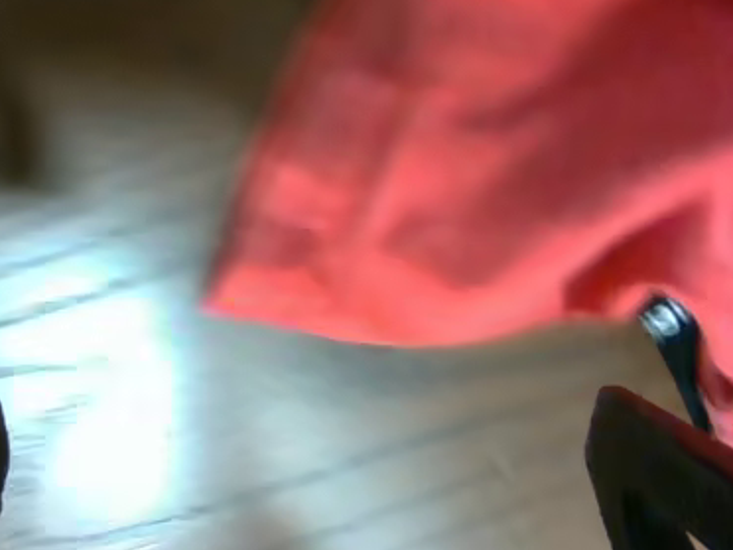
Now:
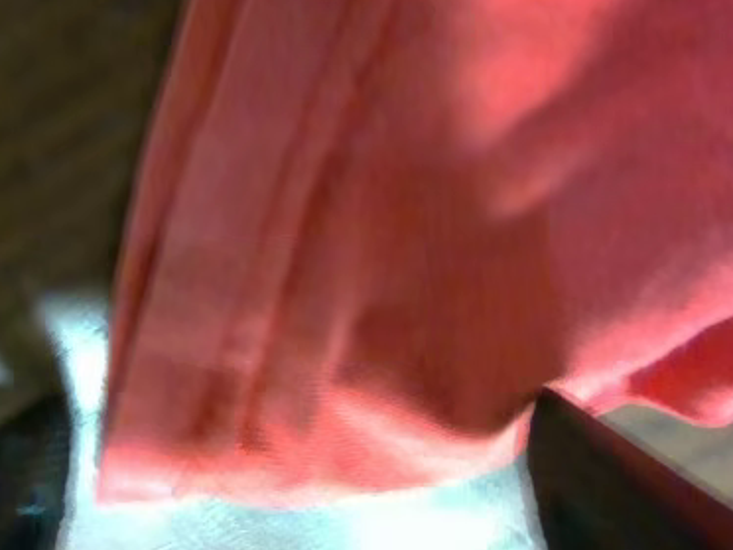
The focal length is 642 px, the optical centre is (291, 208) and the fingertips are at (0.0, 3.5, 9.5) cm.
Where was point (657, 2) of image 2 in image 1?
[595, 45]
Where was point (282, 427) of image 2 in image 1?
[336, 276]
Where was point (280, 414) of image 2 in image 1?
[336, 267]
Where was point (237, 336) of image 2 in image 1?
[322, 208]
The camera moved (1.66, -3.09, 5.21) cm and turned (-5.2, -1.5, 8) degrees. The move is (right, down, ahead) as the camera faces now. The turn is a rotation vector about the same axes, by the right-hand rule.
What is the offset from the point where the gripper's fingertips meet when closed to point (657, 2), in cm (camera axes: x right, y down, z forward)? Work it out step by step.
Same point in image 1: (595, 45)
Lens distortion: small
Without the rotation = (595, 45) rotated by (5.2, 1.5, -8) degrees = (595, -65)
Disparity in y = -65 - 2 = -67 px
Pixels from centre = -65 - 208 = -273 px
Depth = (focal length * move down - pixels from centre * move ahead) / disparity = (642 * (-3.09) - (-273) * 5.21) / (-67) = (-1983.78 - (-1422.33)) / (-67) = -561.45 / (-67) = 8.4 cm
Right of the camera = (x - centre x) * depth / focal length = (657 - 291) * 8.4 / 642 = 4.8 cm
Down from the camera = (y - centre y) * depth / focal length = (2 - 208) * 8.4 / 642 = -2.7 cm
Offset = (right, down, depth) - fingertips = (4.8, -2.7, 8.4) - (0.0, 3.5, 9.5) = (4.8, -6.2, -1.1) cm
Between the fingers? no
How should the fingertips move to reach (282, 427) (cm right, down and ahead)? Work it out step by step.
Same point in image 1: (336, 276)
Lens distortion: small
Without the rotation = (336, 276) rotated by (5.2, 1.5, -8) degrees = (358, 210)
Disparity in y = 210 - 427 = -217 px
Pixels from centre = 210 - 208 = 2 px
Depth = (focal length * move down - pixels from centre * move ahead) / disparity = (642 * (-3.09) - 2 * 5.21) / (-217) = (-1983.78 - 10.42) / (-217) = -1994.2 / (-217) = 9.2 cm
Right of the camera = (x - centre x) * depth / focal length = (282 - 291) * 9.2 / 642 = -0.1 cm
Down from the camera = (y - centre y) * depth / focal length = (427 - 208) * 9.2 / 642 = 3.1 cm
Offset = (right, down, depth) - fingertips = (-0.1, 3.1, 9.2) - (0.0, 3.5, 9.5) = (-0.1, -0.4, -0.3) cm
Between the fingers? yes
